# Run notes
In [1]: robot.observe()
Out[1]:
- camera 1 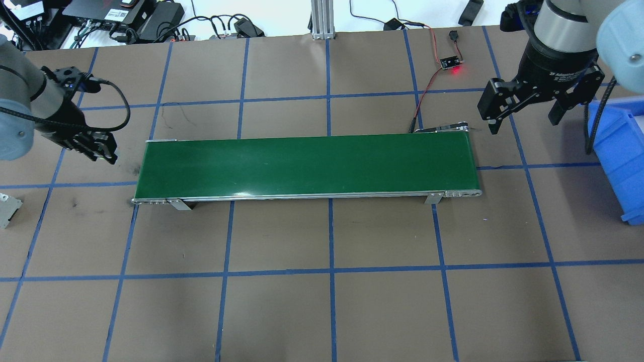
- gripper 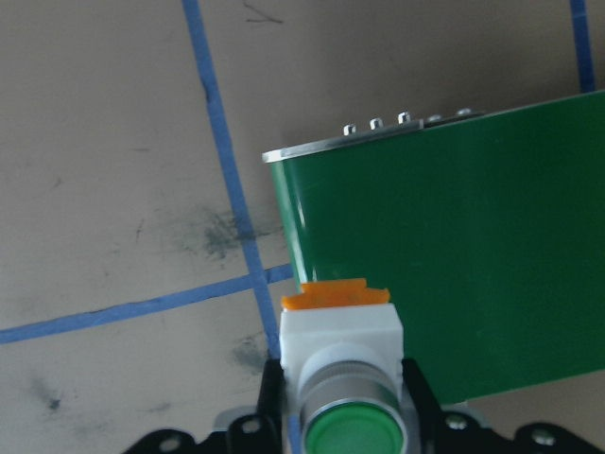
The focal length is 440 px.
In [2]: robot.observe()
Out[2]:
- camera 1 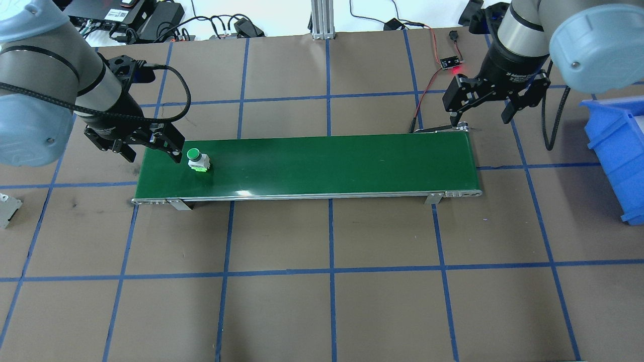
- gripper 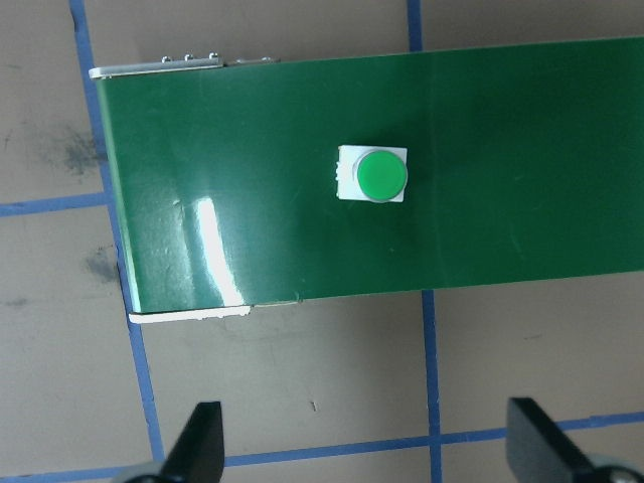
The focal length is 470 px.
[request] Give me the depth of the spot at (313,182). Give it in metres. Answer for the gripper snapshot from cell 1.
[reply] 0.222 meters
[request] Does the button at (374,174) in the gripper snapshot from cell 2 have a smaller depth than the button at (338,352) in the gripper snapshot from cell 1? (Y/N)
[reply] N
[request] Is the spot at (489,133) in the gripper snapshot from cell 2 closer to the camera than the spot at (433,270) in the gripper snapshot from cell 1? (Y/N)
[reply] N
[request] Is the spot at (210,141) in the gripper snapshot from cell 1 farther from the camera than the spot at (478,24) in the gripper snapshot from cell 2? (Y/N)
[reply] N
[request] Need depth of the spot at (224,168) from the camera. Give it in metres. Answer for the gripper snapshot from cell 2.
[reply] 0.289 meters
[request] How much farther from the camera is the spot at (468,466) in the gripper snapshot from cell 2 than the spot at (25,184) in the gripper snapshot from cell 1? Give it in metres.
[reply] 0.124 meters
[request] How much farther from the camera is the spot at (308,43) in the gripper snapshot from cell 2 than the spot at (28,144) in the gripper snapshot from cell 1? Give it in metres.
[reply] 0.057 meters
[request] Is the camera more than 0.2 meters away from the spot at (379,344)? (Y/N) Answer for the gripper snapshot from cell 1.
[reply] N
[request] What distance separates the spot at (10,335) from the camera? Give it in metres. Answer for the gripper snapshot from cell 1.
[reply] 0.304 meters
